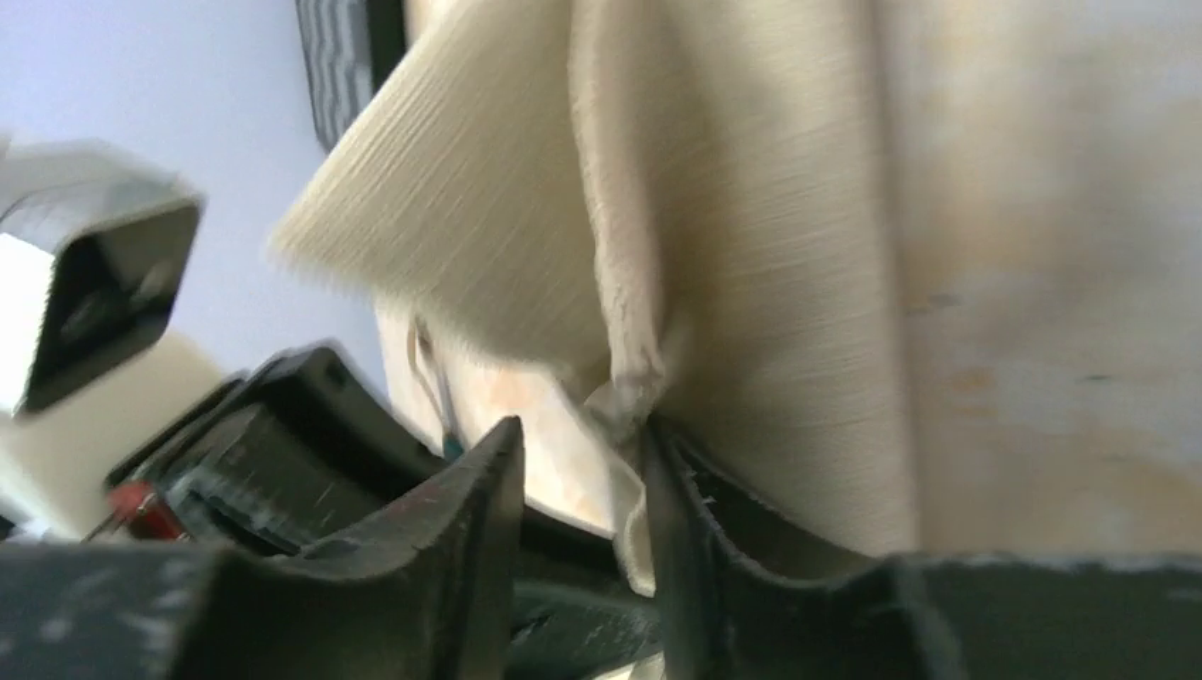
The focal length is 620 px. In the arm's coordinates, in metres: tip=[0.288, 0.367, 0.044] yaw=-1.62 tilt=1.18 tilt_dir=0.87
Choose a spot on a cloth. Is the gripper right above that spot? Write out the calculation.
Cloth: at (598, 184)
Where the gripper would land: (585, 428)
Error right in the image ≈ 0.020 m
Error up in the image ≈ 0.058 m
Image right, in the arm's axes = (cos(yaw), sin(yaw)) = (cos(-1.62), sin(-1.62)) = (-0.049, -0.999)
Image up, in the arm's axes = (-sin(yaw), cos(yaw)) = (0.999, -0.049)
Move = error right × image right + error up × image up = 0.020 × (-0.049, -0.999) + 0.058 × (0.999, -0.049) = (0.057, -0.023) m
New position = tip + move = (0.288, 0.367) + (0.057, -0.023) = (0.345, 0.344) m
Length of the move = √(0.057² + (-0.023)²) = 0.061 m
Lined up (within 0.02 m)? 0.061 ≥ 0.02, so no
